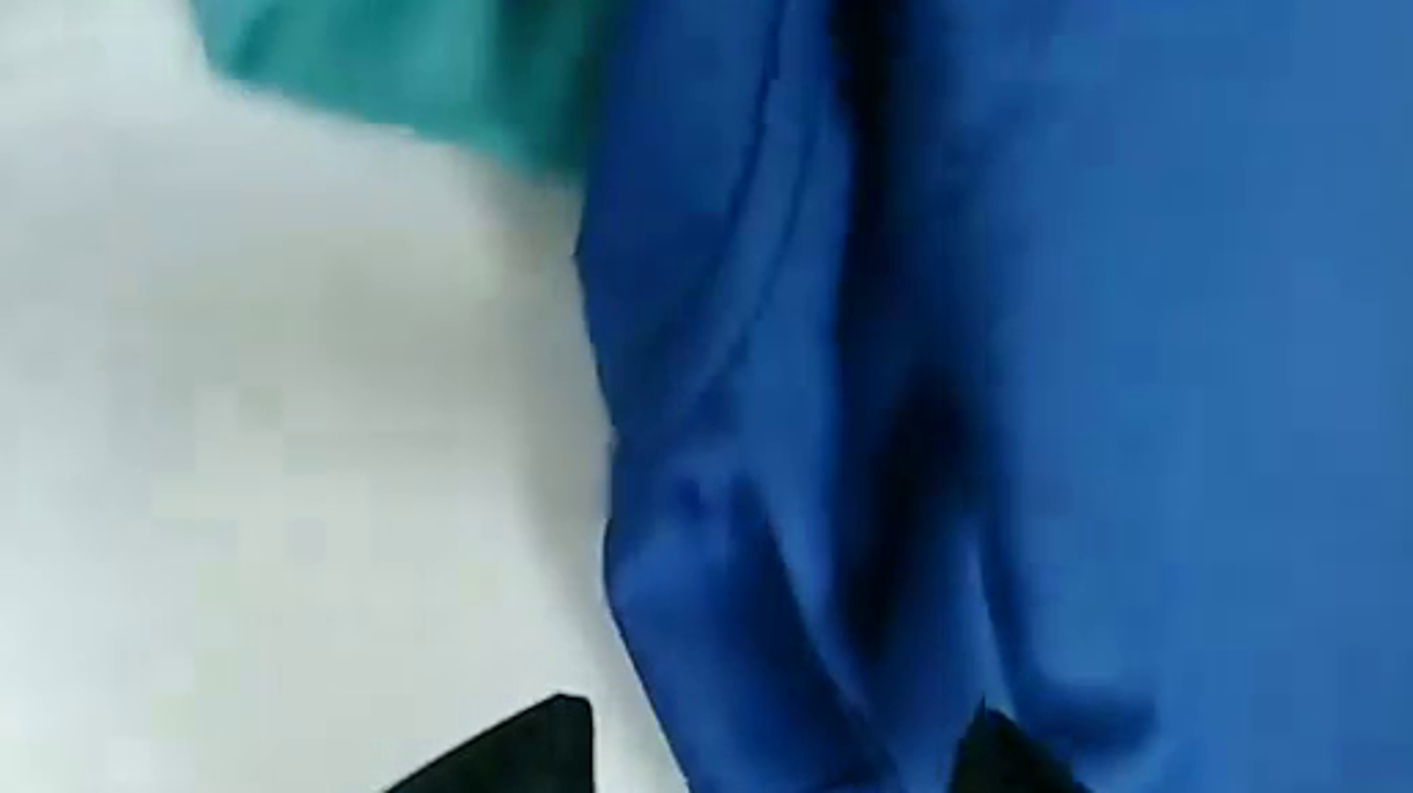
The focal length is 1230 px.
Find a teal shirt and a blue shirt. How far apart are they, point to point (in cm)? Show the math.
Teal shirt: pixel (401, 17), depth ≈ 15.7 cm
Blue shirt: pixel (1126, 319), depth ≈ 17.4 cm
Gap across the image ≈ 10.4 cm
Depth gap = 17.4 - 15.7 = 1.7 cm
Total distance = √(gap across the image² + depth gap²) = √(10.4² + 1.7²) = 10.5 cm
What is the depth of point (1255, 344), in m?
0.177
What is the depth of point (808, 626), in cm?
18.0
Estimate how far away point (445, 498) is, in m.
0.172
